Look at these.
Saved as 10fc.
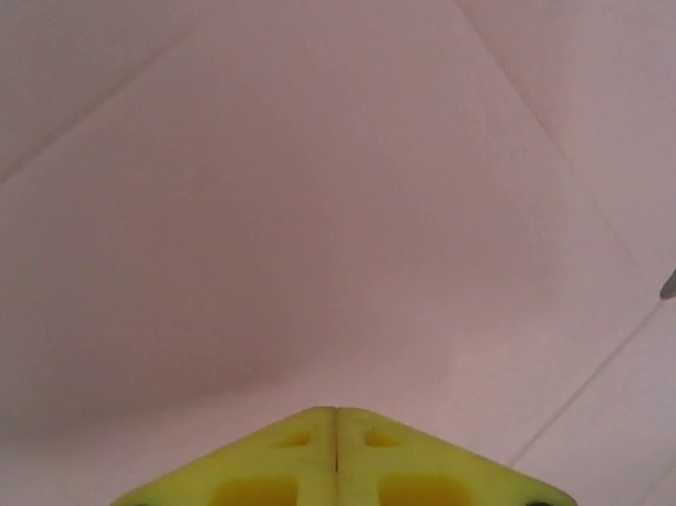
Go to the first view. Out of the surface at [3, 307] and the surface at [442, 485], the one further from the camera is the surface at [3, 307].
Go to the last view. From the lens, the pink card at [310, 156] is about 11 centimeters away.
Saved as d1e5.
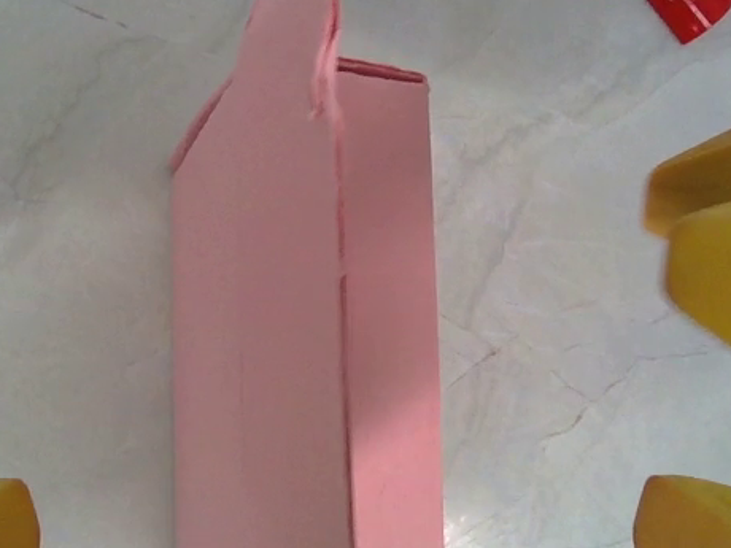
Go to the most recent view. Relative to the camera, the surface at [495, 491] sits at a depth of 26 centimeters.
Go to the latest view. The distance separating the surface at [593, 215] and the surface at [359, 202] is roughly 20 centimeters.
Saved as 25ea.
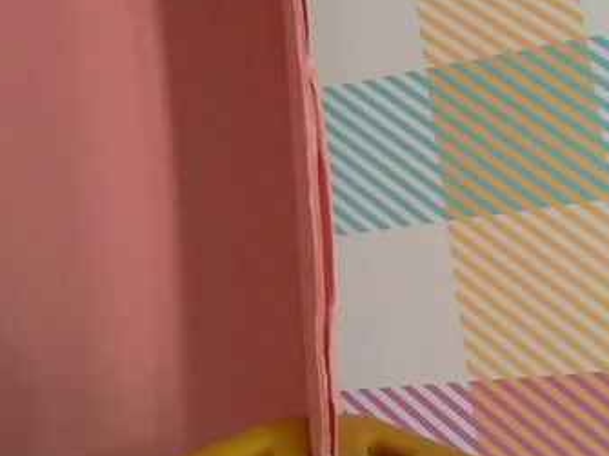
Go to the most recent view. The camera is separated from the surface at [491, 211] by 38 centimeters.
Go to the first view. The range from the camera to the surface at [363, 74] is 11 centimeters.
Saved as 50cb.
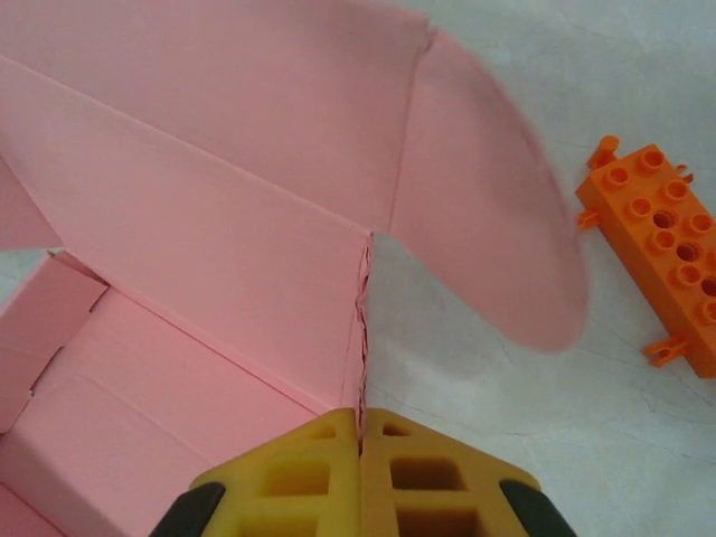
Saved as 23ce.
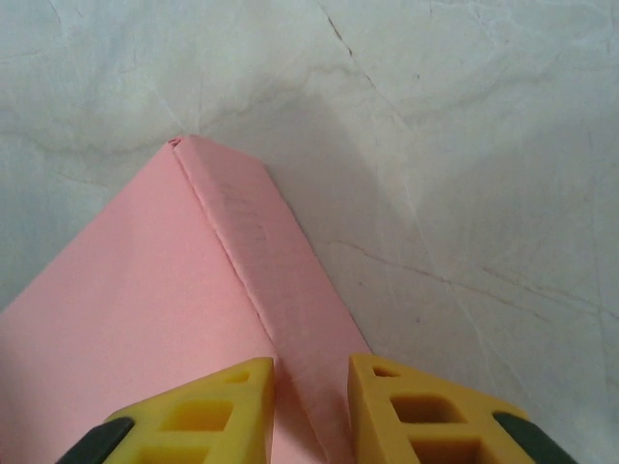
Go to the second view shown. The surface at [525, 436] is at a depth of 27 centimeters.
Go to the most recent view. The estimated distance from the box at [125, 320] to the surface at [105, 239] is 3 centimeters.
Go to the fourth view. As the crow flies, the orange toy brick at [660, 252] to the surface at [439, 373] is 10 centimeters.
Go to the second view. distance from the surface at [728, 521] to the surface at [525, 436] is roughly 20 centimeters
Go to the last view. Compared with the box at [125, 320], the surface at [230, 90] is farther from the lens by 4 centimeters.
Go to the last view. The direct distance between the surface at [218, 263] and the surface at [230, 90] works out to 8 centimeters.
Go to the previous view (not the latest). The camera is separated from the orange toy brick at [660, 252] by 18 centimeters.
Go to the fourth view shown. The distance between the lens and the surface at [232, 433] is 20 centimeters.
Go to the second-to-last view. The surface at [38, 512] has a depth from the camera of 20 centimeters.
